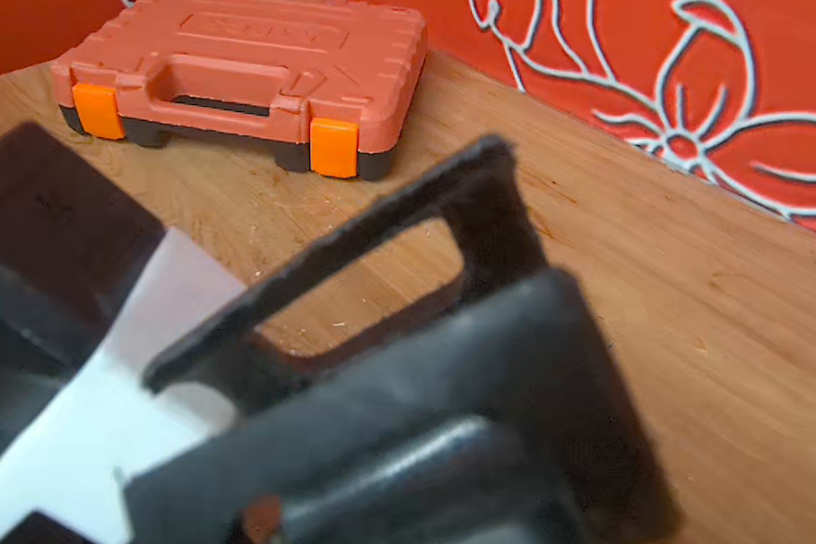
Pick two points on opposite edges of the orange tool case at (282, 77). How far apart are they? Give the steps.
True size: about 27.2 cm
Edge pixels: (79, 44), (411, 99)
Size in the image = sqrt((411 - 79)^2 + (99 - 44)^2) = 337 px
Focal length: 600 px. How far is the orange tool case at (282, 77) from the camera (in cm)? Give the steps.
Distance = focal length * true size / size in the image = 600 * 27.2 / 337 = 48.4 cm
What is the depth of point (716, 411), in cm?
31.3
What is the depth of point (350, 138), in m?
0.424
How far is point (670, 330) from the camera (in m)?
0.354
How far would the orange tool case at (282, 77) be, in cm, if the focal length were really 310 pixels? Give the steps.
Distance = focal length * true size / size in the image = 310 * 27.2 / 337 = 25.0 cm
